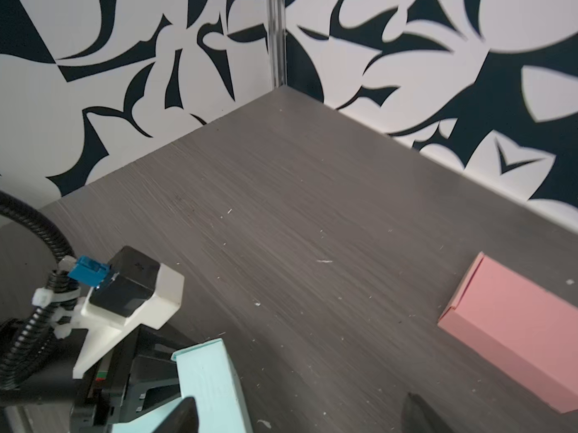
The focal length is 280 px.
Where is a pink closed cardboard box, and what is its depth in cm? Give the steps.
Location: (526, 335)
Opposite edges: (509, 376), (557, 297)
Apparent span = √((557 − 509)² + (376 − 297)²) = 92 px
Actual span ≈ 11.2 cm
Depth = focal length × actual span / apparent span = 280 × 11.2 / 92 = 34.1 cm
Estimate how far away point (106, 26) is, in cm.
48.7
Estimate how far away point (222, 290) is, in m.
0.398
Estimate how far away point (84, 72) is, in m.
0.495
